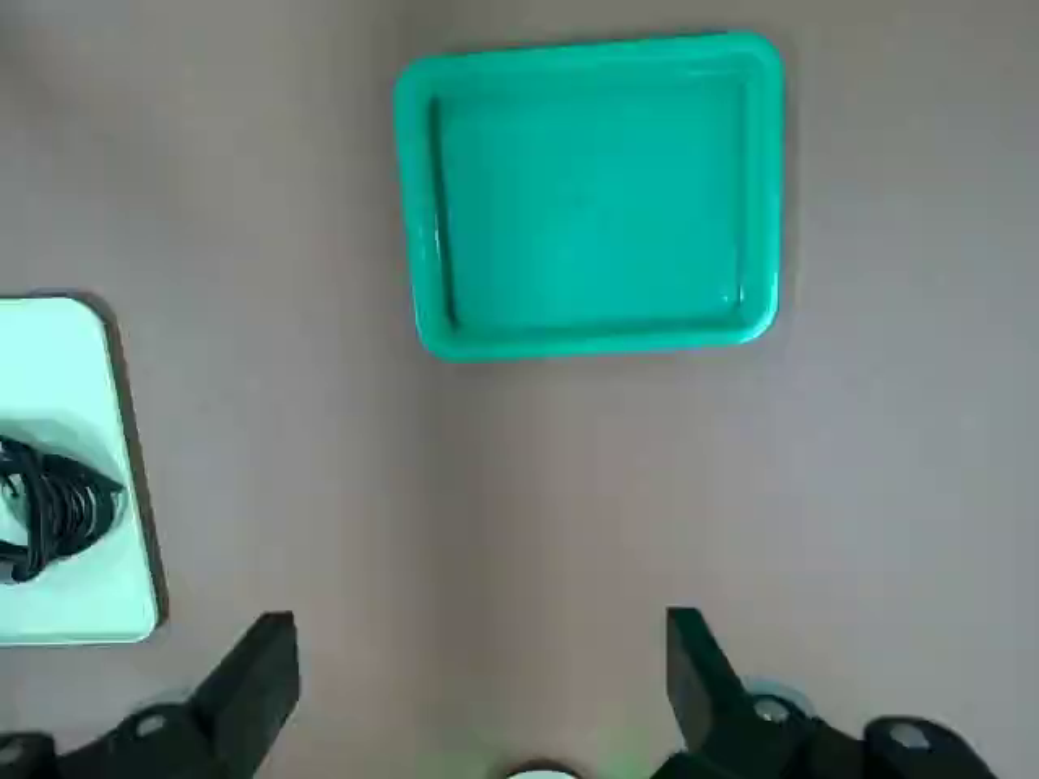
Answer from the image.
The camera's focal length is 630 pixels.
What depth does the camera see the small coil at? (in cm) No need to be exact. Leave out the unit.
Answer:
63
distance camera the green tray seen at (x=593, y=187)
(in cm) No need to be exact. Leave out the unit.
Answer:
58
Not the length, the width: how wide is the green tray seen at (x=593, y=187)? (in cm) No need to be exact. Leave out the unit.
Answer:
34
